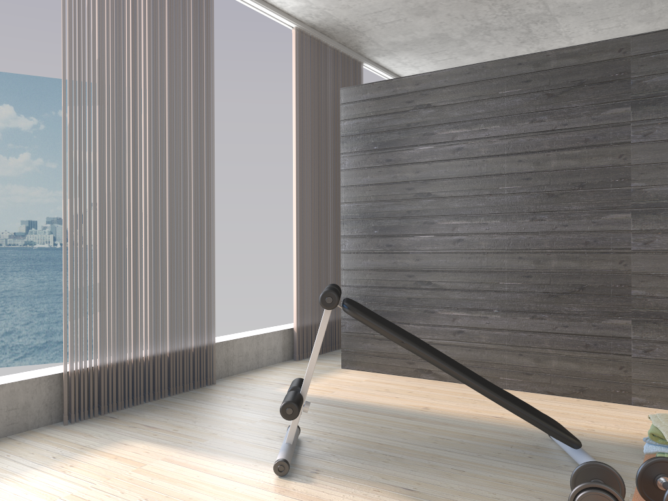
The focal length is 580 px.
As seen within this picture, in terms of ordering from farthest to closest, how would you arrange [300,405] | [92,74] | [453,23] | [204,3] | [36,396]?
[453,23], [204,3], [92,74], [36,396], [300,405]

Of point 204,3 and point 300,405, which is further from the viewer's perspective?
point 204,3

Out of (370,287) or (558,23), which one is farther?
(558,23)

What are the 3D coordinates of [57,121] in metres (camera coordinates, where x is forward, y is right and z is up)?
(29.87, -14.30, 6.65)

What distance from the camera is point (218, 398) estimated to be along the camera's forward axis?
355 centimetres

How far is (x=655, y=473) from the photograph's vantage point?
202 cm

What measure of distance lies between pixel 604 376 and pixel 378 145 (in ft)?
7.04

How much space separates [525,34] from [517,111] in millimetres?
1704

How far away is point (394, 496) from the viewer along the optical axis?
214cm

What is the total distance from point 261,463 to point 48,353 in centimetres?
3108

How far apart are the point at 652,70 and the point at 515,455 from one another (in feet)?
7.54

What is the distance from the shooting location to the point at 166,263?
358 cm

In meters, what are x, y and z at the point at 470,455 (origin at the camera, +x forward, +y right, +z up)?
(2.56, 0.60, -0.90)

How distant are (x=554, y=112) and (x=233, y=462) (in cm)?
274

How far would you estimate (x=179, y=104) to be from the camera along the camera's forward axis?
3.67 meters

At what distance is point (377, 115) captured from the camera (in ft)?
14.0

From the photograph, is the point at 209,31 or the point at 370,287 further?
the point at 370,287

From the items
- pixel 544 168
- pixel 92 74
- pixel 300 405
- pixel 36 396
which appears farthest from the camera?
pixel 544 168

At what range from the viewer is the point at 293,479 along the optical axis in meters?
2.30

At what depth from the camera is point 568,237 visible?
11.6 feet

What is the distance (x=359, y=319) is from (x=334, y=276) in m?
2.81

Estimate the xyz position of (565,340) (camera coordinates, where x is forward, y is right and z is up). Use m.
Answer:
(3.55, 1.42, -0.55)

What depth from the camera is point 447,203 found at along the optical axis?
13.0 ft
